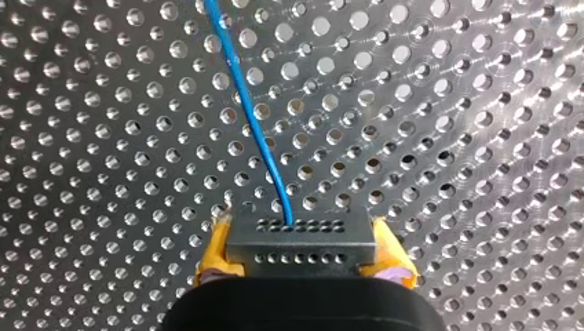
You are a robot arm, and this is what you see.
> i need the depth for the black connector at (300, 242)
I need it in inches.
4.4 inches, roughly.
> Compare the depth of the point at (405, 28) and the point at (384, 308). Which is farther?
The point at (405, 28) is the more distant one.
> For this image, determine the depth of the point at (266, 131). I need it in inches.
Somewhere near 9.6 inches.
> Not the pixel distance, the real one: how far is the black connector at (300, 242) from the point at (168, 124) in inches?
The distance is about 6.5 inches.
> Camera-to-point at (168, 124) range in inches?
The depth is 9.9 inches.
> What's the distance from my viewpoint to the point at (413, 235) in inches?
I'd estimate 10.0 inches.
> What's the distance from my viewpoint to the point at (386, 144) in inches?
Close to 9.4 inches.
